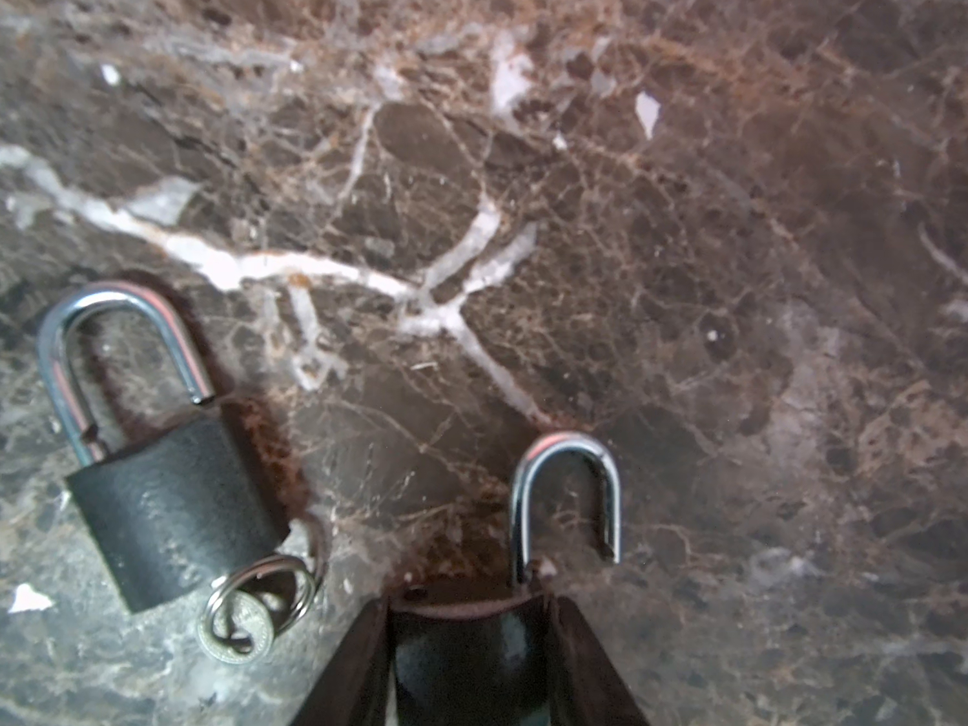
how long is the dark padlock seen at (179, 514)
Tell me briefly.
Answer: Looks like 5.7 cm.
